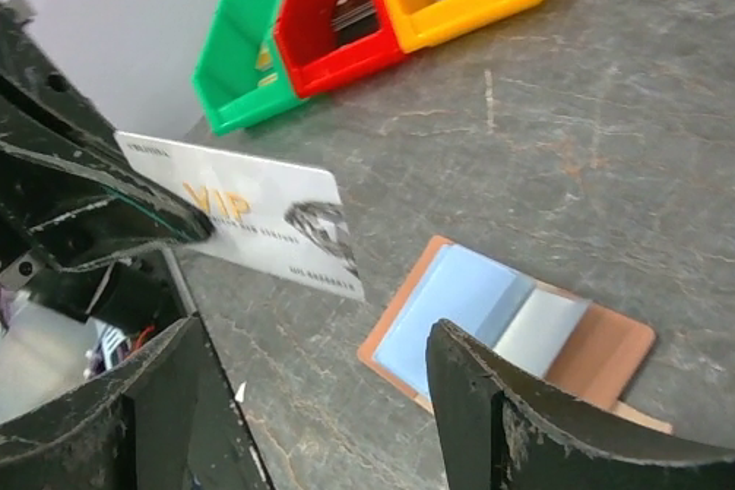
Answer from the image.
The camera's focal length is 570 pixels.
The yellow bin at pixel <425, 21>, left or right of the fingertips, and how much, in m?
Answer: right: 0.094
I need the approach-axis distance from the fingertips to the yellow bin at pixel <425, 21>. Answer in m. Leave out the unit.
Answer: 0.373
